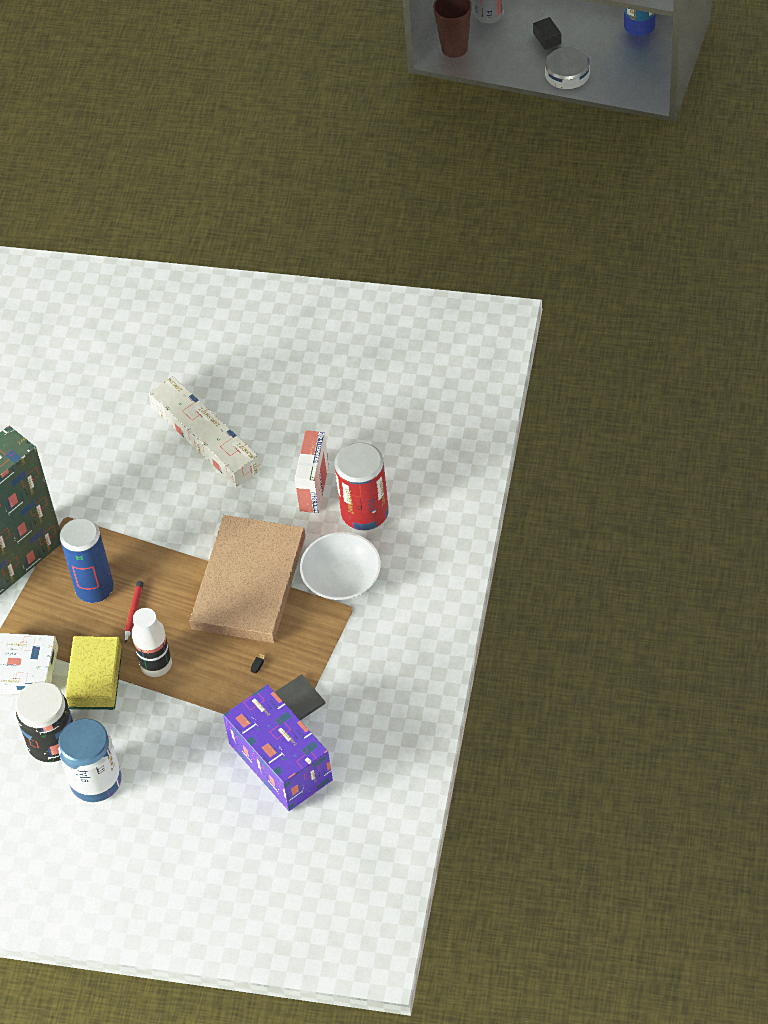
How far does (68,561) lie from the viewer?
3.449 meters

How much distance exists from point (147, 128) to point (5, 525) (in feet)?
5.484

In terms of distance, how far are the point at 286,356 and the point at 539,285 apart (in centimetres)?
102.4

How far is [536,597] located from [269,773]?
42.78 inches

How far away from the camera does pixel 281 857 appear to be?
328.4 centimetres

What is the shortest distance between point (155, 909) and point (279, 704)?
302 millimetres

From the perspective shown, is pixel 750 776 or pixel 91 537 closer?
pixel 91 537

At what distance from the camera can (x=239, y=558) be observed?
3.521m

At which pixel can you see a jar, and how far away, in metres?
(42, 719), 3.301 metres

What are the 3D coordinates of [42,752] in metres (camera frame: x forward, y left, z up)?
(3.357, 0.441, -0.311)

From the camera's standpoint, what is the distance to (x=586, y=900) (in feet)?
13.001

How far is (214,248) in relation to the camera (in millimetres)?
4761

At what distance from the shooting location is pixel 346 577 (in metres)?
3.515

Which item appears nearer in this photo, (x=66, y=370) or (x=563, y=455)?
(x=66, y=370)

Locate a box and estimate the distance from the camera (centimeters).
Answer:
(311, 471), 353.0 centimeters

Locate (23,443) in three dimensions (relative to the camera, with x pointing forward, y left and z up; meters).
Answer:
(3.403, 0.472, 0.090)

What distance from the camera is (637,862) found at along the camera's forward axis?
3994 mm

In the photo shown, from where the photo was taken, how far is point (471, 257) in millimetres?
4711
